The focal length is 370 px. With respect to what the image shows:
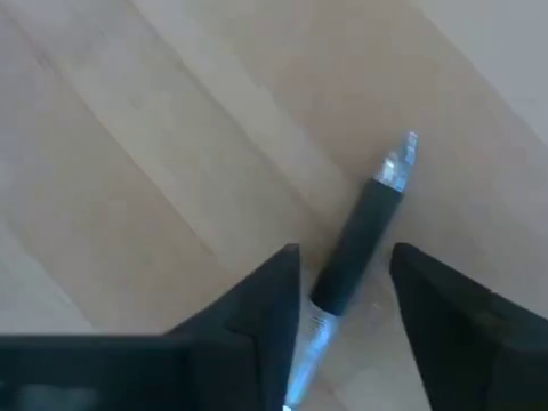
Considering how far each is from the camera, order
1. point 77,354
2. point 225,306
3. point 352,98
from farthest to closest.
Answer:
point 352,98 > point 225,306 > point 77,354

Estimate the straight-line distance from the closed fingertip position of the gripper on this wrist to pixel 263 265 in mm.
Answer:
29

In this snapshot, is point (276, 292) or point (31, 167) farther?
point (31, 167)

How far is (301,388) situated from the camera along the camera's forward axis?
10.0cm

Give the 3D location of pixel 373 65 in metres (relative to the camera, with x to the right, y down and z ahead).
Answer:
(0.025, -0.035, 0.090)

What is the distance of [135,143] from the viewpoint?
0.103 meters

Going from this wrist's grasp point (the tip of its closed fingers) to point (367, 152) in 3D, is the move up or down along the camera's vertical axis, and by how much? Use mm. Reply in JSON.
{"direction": "up", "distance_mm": 32}

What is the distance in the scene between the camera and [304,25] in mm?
92

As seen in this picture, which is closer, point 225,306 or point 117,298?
point 225,306

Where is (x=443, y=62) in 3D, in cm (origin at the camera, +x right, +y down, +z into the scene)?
(4.2, -3.6, 8.7)

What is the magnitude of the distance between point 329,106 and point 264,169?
0.023 metres

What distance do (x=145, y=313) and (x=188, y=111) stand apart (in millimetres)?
58

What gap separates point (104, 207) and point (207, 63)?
0.049 m

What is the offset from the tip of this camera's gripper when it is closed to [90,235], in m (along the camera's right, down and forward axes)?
(-0.072, -0.009, 0.000)

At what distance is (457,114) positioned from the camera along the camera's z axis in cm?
8.8

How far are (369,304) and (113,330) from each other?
0.073 meters

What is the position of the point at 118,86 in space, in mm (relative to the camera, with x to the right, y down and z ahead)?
(-42, -32, 102)

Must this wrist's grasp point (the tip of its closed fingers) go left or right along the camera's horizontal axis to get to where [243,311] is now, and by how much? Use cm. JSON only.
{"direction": "left", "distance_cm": 2.6}

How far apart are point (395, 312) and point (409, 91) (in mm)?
56

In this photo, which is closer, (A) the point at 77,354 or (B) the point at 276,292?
(A) the point at 77,354

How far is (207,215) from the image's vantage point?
101 millimetres

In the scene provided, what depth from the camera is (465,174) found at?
8.9 cm

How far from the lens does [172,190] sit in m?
0.102

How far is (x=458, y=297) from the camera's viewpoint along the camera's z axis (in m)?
0.069

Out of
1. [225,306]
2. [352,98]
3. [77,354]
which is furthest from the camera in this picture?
[352,98]

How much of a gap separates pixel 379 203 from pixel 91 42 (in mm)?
88

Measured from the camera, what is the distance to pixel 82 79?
10.4 centimetres
